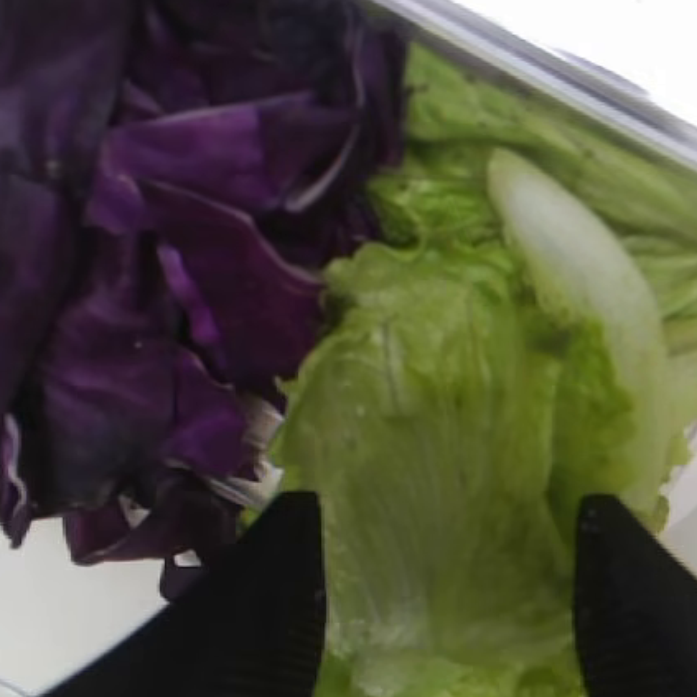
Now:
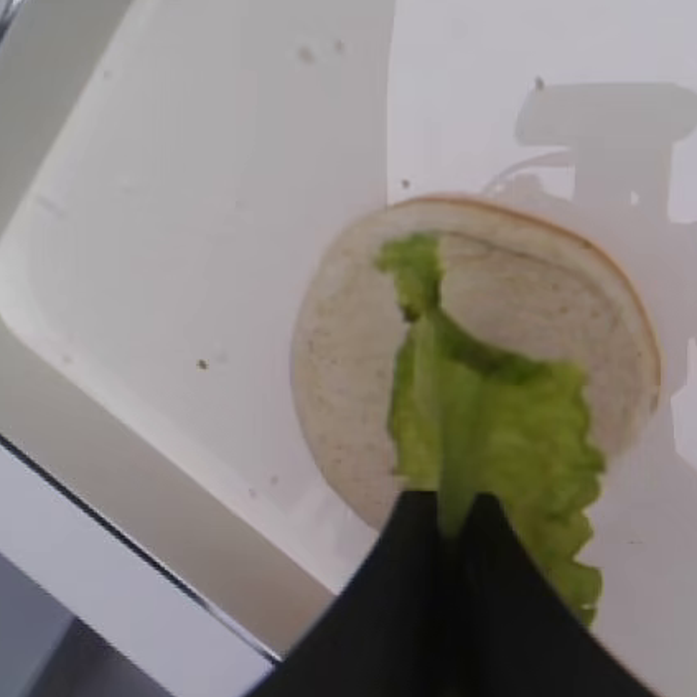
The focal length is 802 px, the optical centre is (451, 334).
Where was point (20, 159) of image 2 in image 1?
out of view
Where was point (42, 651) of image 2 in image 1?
out of view
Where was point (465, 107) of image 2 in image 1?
out of view
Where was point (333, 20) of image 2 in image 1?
out of view
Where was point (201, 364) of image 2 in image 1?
out of view
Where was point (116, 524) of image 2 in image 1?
out of view
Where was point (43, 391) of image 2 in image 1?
out of view
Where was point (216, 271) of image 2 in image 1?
out of view
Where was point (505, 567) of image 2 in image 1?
on the gripper
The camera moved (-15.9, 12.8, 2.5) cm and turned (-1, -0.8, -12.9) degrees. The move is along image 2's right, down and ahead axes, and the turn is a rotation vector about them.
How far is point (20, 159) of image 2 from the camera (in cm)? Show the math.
Same point in image 1: out of view, so can't triangulate
Depth ≈ 20.6 cm
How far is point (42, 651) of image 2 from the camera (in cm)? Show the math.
Same point in image 1: out of view, so can't triangulate
Depth ≈ 38.5 cm
